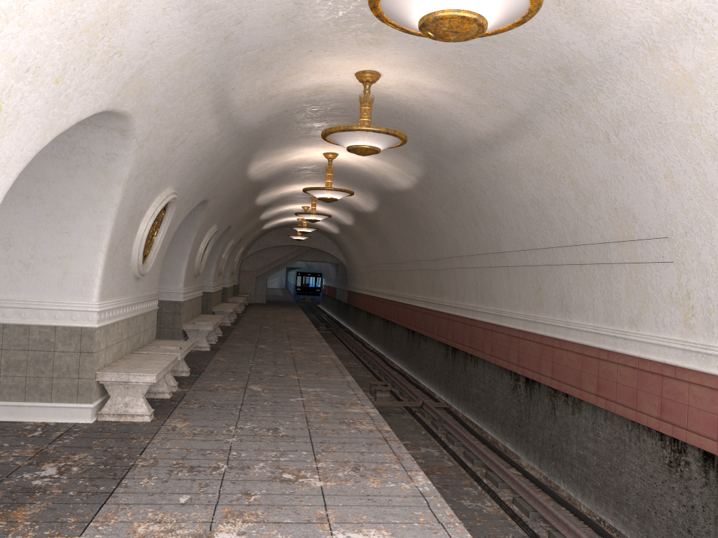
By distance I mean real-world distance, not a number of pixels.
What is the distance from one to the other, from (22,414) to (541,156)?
20.5 ft

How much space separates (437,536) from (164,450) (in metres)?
2.71

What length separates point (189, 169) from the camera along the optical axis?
26.9 feet

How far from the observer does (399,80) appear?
7381 mm

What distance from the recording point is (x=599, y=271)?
7202 millimetres

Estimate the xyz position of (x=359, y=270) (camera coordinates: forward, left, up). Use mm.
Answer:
(27469, -15, -77)

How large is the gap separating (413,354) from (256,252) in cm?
1637

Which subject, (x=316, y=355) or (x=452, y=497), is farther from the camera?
(x=316, y=355)

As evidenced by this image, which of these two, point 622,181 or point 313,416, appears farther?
point 313,416

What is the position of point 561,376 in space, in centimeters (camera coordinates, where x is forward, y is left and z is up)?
(819, -266, -142)

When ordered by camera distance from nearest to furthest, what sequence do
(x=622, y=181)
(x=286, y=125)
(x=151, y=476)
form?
(x=151, y=476)
(x=622, y=181)
(x=286, y=125)

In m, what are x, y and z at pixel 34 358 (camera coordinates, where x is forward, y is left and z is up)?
(6.27, 3.27, -0.90)

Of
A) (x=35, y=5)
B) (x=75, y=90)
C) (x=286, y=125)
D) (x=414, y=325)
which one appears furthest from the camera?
(x=414, y=325)

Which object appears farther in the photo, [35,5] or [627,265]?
[627,265]

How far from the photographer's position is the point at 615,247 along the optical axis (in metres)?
6.76

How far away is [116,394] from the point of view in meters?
6.51

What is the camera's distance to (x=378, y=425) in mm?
6921

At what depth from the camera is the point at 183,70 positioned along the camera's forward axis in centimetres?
521

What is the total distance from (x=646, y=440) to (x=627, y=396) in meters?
0.47

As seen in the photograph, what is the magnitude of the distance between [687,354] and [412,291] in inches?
454

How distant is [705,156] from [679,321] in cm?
167

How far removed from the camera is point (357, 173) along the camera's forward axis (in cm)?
1371

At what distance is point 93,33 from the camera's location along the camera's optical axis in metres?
3.68
